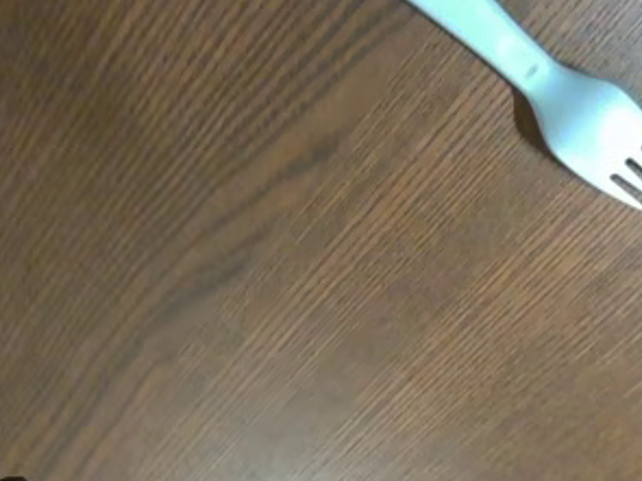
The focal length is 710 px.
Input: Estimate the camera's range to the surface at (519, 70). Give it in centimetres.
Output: It's about 19.8 centimetres away.
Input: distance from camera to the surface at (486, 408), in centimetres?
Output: Around 25.9 centimetres.
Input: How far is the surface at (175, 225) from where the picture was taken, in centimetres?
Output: Depth: 22.6 centimetres.
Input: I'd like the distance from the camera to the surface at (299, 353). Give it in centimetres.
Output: Estimated at 24.9 centimetres.
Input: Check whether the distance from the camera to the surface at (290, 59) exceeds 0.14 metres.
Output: Yep.
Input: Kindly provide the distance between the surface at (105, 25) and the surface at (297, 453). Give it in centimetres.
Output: It comes to 16.5 centimetres.
